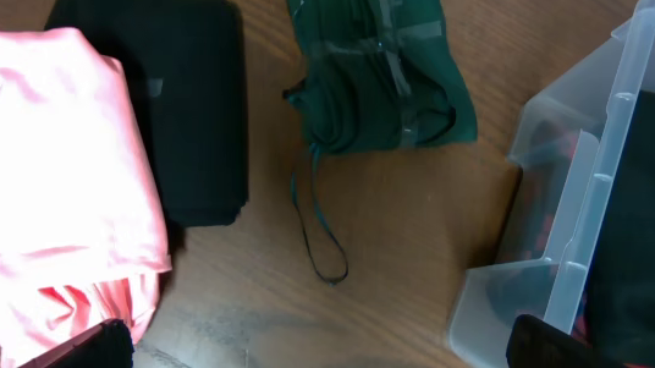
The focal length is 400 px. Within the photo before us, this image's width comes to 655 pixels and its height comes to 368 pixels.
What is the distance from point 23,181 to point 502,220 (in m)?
0.353

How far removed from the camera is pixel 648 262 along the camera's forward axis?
0.333m

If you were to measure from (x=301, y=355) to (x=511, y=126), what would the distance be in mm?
268

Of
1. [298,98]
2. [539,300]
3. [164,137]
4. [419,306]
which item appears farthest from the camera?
[419,306]

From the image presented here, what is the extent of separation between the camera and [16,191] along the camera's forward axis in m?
0.223

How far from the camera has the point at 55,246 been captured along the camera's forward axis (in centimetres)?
22.7

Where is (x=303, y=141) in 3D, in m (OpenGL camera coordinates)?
(-0.020, 0.035, -0.327)

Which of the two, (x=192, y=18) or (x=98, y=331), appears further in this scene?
(x=192, y=18)

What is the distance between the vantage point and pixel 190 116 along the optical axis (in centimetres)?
27.6

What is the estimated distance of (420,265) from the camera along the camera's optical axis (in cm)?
32.8

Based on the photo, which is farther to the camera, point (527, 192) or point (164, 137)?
point (527, 192)

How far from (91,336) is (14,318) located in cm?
20.5

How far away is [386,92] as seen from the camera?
29.3 cm

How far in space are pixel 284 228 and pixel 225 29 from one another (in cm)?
15.7

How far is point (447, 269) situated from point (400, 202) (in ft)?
0.224

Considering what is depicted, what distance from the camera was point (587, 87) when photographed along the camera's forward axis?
0.273 m

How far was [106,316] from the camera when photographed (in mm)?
238

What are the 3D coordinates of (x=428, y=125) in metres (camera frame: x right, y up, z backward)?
(0.074, 0.043, -0.299)

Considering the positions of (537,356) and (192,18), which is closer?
(537,356)

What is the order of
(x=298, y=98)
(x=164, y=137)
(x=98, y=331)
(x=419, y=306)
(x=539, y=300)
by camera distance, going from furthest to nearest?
(x=419, y=306), (x=298, y=98), (x=164, y=137), (x=539, y=300), (x=98, y=331)

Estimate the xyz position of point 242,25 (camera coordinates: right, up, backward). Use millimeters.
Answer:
(-72, 134, -336)

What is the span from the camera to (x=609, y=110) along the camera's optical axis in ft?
0.731

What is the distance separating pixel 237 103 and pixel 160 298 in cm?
15.7
